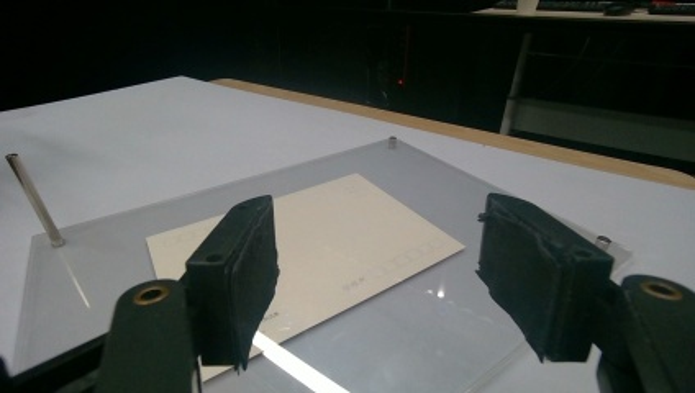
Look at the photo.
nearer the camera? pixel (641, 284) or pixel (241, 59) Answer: pixel (641, 284)
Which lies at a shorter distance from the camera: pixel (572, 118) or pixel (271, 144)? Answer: pixel (271, 144)
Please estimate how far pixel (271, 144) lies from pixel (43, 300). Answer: 25 cm
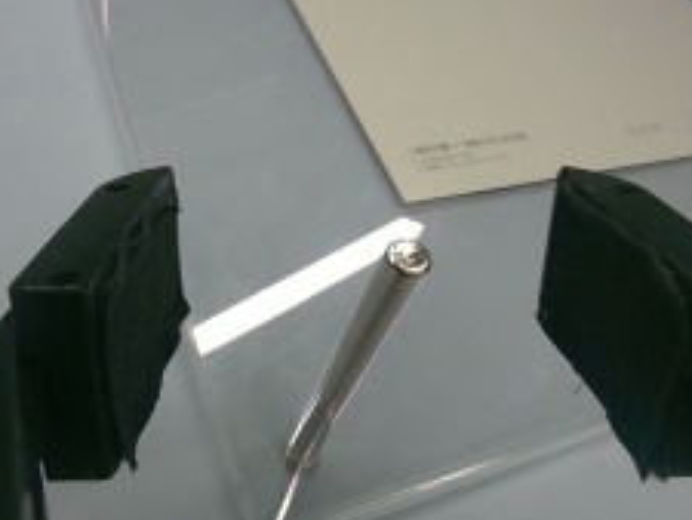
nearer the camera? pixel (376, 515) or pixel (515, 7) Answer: pixel (376, 515)
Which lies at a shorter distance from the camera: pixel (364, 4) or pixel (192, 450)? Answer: pixel (192, 450)
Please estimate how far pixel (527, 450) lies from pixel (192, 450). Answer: 8 cm
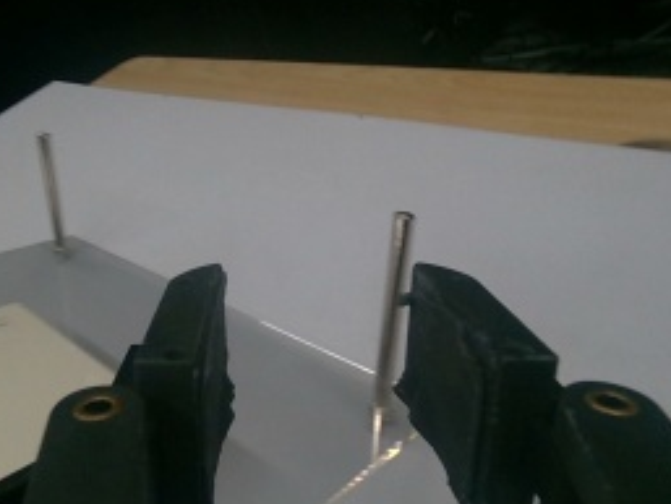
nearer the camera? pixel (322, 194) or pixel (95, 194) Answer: pixel (322, 194)
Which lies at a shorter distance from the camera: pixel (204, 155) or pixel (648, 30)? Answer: pixel (204, 155)
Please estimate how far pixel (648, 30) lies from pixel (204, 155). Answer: 162 cm
